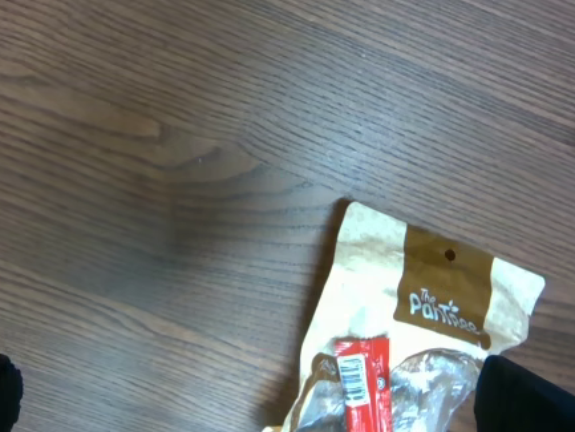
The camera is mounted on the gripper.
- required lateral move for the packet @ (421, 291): Right
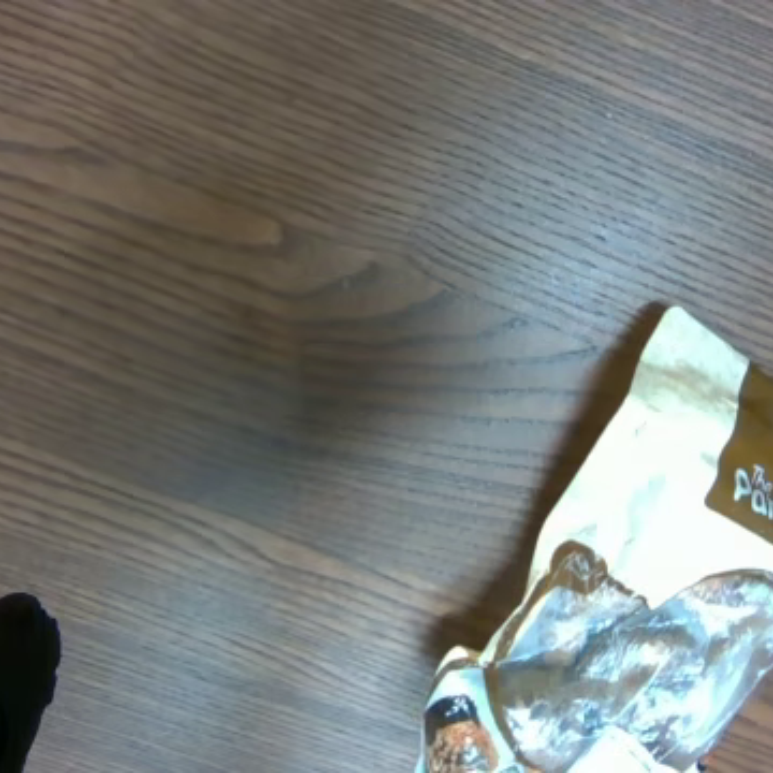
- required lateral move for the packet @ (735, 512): Right
